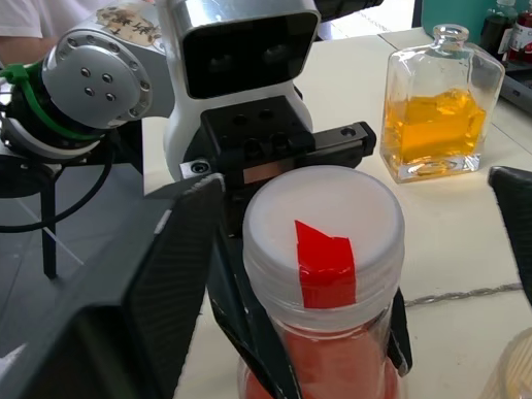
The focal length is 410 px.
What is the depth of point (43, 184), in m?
0.274
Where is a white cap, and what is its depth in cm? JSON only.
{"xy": [342, 202], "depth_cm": 10.4}
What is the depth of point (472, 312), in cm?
28.2
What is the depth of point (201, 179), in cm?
8.9
